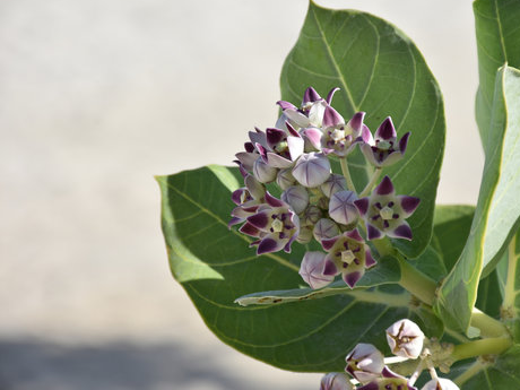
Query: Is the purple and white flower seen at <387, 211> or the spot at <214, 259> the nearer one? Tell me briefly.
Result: The purple and white flower seen at <387, 211>, I think.
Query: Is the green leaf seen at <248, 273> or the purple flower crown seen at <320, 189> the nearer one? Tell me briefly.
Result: The purple flower crown, I think.
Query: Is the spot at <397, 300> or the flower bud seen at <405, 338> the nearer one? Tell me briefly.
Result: The flower bud seen at <405, 338>, I think.
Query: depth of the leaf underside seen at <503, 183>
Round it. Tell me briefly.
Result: I'd say 46 centimetres.
